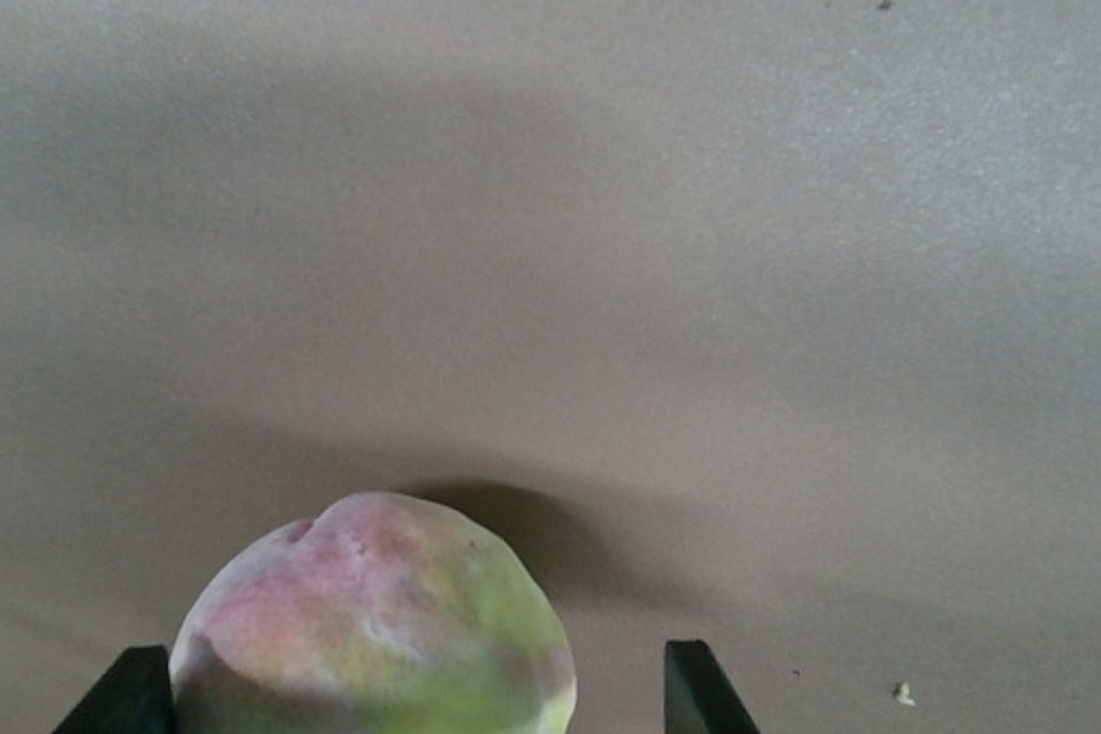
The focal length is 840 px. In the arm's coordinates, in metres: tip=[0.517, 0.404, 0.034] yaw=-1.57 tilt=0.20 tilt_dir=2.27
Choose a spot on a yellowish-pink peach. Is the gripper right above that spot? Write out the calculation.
Yellowish-pink peach: at (373, 687)
Spot straight below the gripper: (420, 661)
Gap right in the picture ≈ -0.001 m
Gap up in the picture ≈ 0.015 m (measured parallel to the ground, though from here the point appears below the landing spot)
Picture right, in the arm's axes = (cos(yaw), sin(yaw)) = (cos(-1.57), sin(-1.57)) = (0.001, -1.000)
Picture up, in the arm's axes = (-sin(yaw), cos(yaw)) = (1.000, 0.001)
Move = gap right * picture right + gap up * picture up = -0.001 * (0.001, -1.000) + 0.015 * (1.000, 0.001) = (0.015, 0.001) m
New position = tip + move = (0.517, 0.404) + (0.015, 0.001) = (0.532, 0.405) m
Distance to move = sqrt(0.015^2 + 0.001^2) = 0.015 m
Lined up (within 0.02 m)? 0.015 < 0.02, so yes
